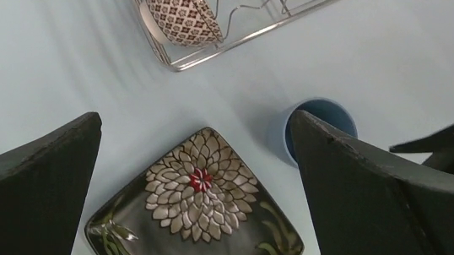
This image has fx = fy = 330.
The floral plate at (197, 216) is the target; the vertical direction the light-blue cup at (326, 110) needs to travel in the image is down.
If the light-blue cup at (326, 110) were picked up and set down at the floral plate at (197, 216), it would have traveled across the image to the left.
